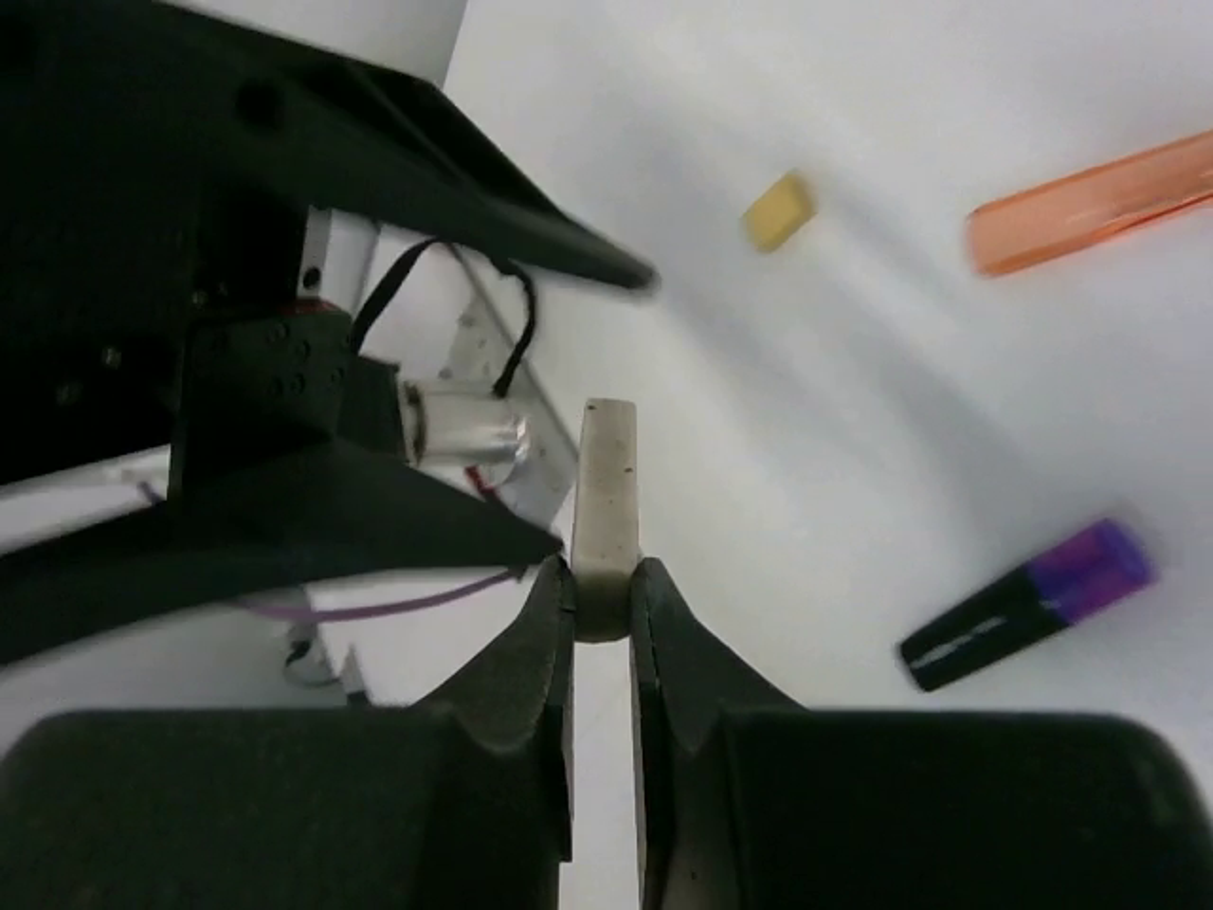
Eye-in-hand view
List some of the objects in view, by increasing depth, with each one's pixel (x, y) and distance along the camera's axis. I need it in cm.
orange plastic object: [1085, 209]; 25.3 cm
black and purple cylinder: [1100, 565]; 25.4 cm
small yellow block: [787, 205]; 35.3 cm

